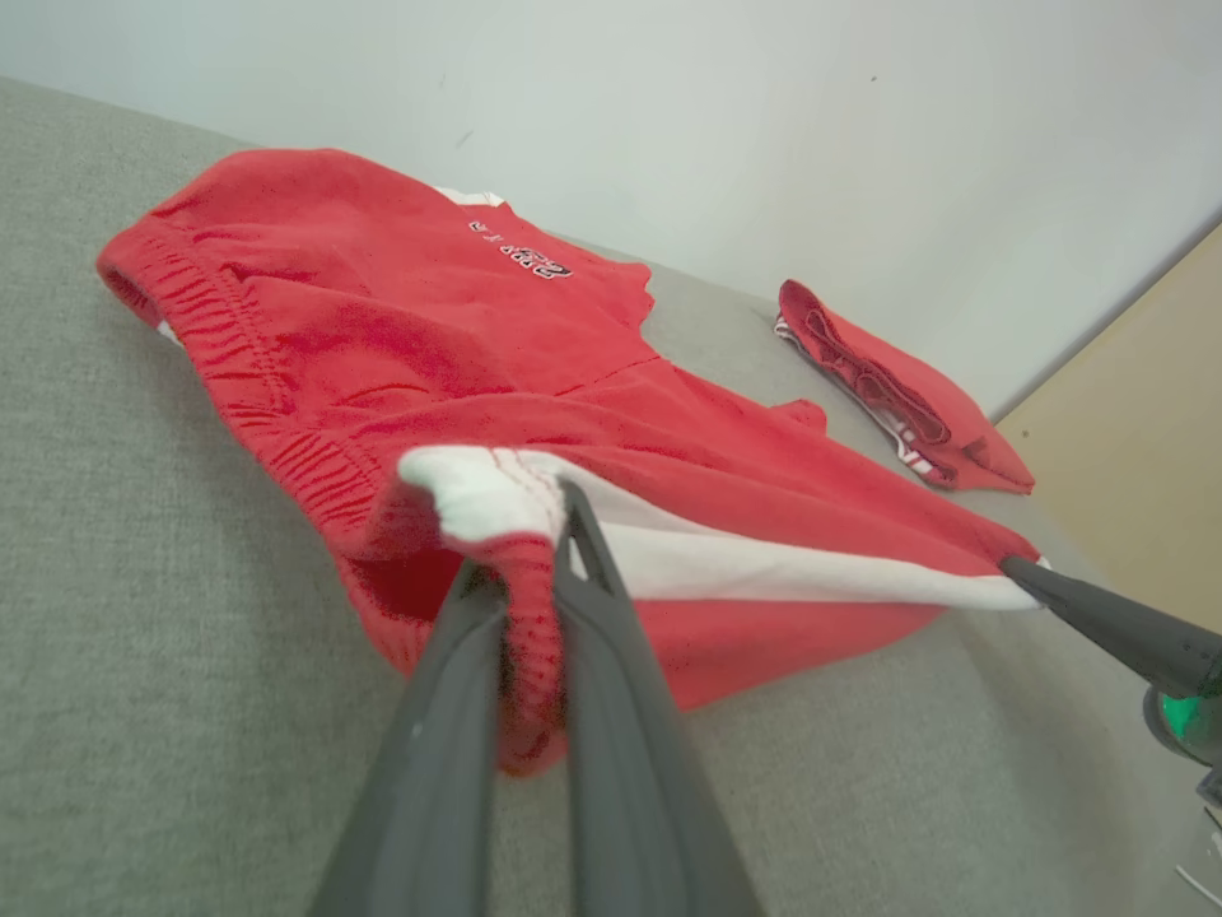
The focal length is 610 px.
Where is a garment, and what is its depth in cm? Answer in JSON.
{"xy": [957, 450], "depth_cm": 40.2}
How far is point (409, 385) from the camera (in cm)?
20.1
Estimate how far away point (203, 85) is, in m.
0.437
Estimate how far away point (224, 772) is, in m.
0.125
